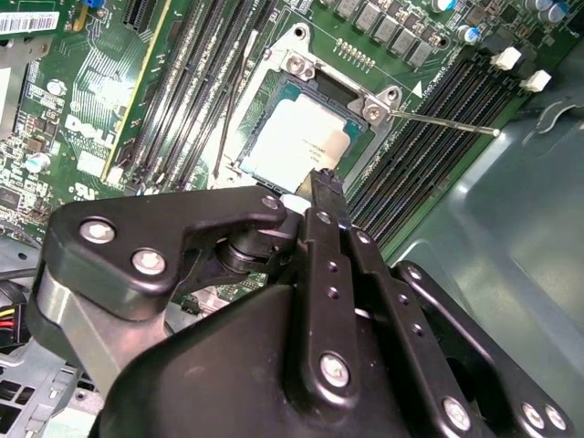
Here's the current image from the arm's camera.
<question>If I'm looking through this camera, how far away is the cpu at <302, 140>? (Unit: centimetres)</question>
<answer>18.8</answer>
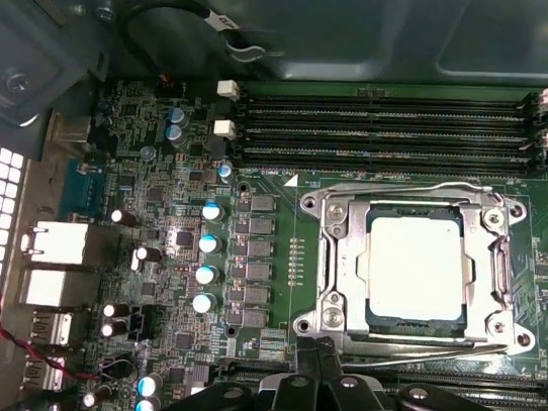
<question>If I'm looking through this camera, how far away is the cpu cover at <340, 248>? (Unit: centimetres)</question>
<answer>17.7</answer>
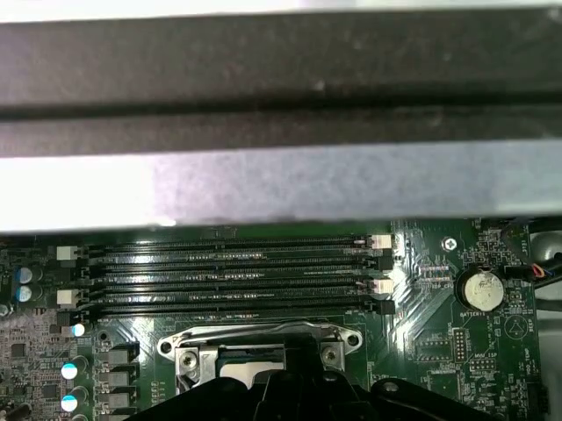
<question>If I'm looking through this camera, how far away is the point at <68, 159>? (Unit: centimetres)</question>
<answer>3.0</answer>
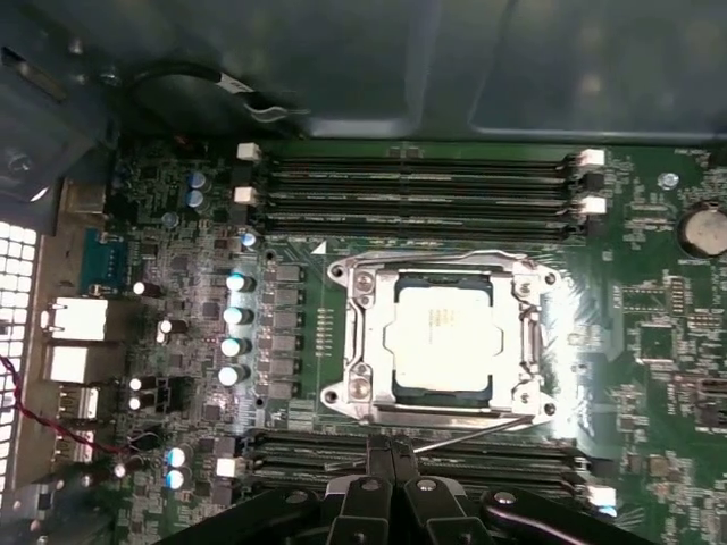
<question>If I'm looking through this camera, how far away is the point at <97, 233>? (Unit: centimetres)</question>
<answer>20.7</answer>
